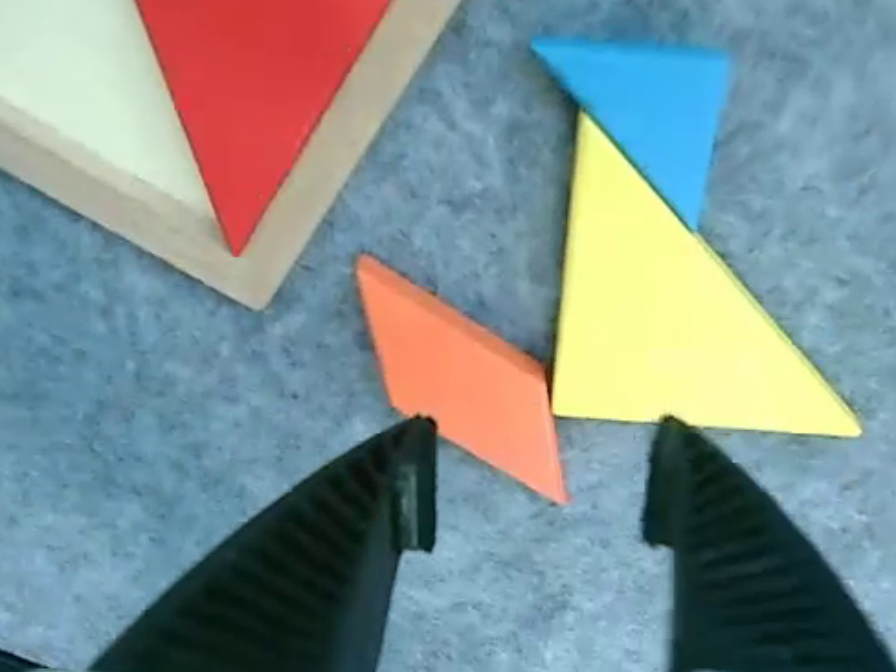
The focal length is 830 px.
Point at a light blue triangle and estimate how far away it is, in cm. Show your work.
Position in the image: (652, 101)
Edges: (611, 138), (709, 50)
Size in pixels = sqrt((709 - 611)^2 + (138 - 50)^2) = 132 px
Actual size: about 2.2 cm
Depth = focal length * actual size / size in pixels = 830 * 2.2 / 132 = 13.8 cm
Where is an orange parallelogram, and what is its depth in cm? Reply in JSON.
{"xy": [469, 379], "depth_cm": 17.6}
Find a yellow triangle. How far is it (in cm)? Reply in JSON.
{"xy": [671, 314], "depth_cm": 16.5}
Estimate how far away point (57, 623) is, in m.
0.236
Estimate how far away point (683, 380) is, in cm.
17.2
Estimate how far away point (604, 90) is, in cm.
14.7
